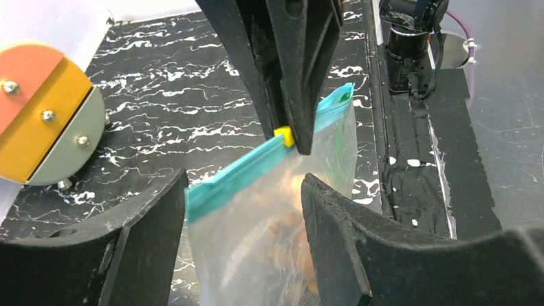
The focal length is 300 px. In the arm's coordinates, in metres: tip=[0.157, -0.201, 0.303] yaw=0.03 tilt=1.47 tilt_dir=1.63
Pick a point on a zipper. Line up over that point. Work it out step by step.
Zipper: pixel (247, 171)
Where the gripper would land: (297, 282)
Offset right in the image ~ 0.006 m (measured parallel to the ground, though from here the point appears left of the landing spot)
Offset up in the image ~ -0.003 m
Image right, in the arm's axes = (cos(yaw), sin(yaw)) = (cos(0.03), sin(0.03)) = (1.000, 0.030)
Image up, in the arm's axes = (-sin(yaw), cos(yaw)) = (-0.030, 1.000)
Move = offset right * image right + offset up * image up = 0.006 * (1.000, 0.030) + (-0.003) * (-0.030, 1.000) = (0.006, -0.003) m
New position = tip + move = (0.157, -0.201) + (0.006, -0.003) = (0.163, -0.204) m
Length of the move = sqrt(0.006**2 + (-0.003)**2) = 0.007 m
Lined up already (within 0.02 m)? 0.007 < 0.02, so yes
